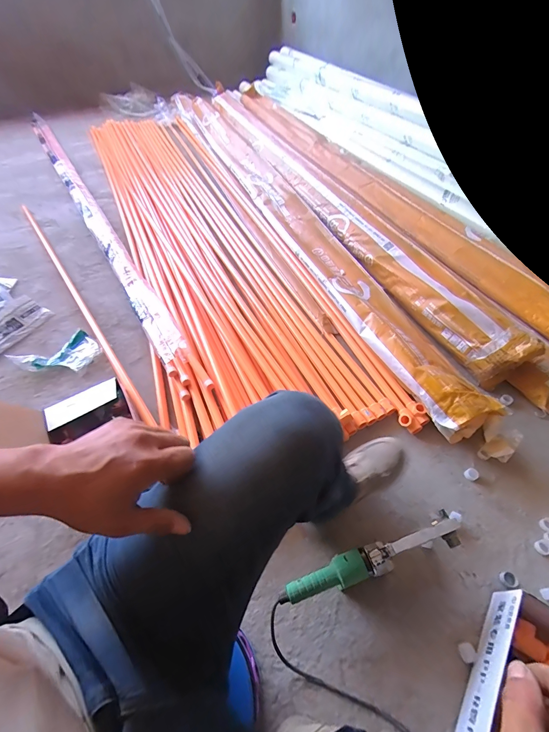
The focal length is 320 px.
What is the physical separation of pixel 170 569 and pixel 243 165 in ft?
6.972

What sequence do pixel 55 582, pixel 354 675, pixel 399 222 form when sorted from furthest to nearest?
pixel 399 222 → pixel 354 675 → pixel 55 582

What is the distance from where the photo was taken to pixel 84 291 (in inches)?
53.04

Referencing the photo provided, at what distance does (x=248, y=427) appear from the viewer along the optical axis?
323mm

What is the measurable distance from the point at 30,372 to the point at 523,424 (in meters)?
1.511

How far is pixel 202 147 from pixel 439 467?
2.447 m

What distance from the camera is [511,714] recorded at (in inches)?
8.50

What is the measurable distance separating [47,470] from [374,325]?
0.922 meters

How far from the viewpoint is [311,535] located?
29.34 inches

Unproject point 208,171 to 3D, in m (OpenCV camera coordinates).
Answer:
(-0.396, -1.156, 1.933)

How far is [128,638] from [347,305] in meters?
0.993

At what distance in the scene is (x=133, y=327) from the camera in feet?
3.927

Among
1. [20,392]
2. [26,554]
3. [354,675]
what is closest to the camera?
[354,675]

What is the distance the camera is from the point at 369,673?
60.1 cm

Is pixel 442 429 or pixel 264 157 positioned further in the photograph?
pixel 264 157

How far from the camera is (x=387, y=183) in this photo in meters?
1.631

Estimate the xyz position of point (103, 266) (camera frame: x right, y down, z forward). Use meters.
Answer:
(-0.742, -0.429, 1.406)

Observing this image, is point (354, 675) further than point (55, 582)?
Yes

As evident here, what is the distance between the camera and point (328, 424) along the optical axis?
0.323 meters

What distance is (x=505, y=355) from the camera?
0.916m

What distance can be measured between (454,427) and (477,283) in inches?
26.22

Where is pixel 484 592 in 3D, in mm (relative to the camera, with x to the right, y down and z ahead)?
(441, 474, 680)

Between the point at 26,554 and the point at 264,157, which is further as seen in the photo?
the point at 264,157
